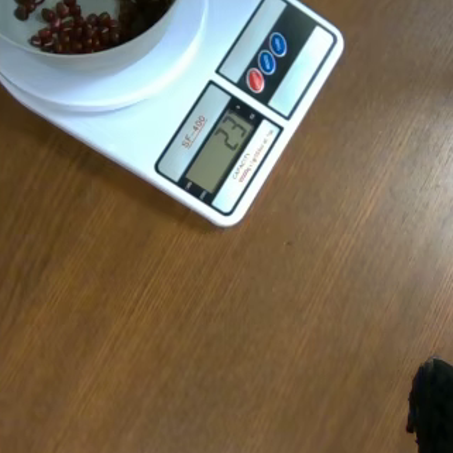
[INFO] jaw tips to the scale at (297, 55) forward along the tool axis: 24.2 centimeters
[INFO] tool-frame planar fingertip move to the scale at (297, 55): Right: 5.9 centimeters and up: 3.6 centimeters
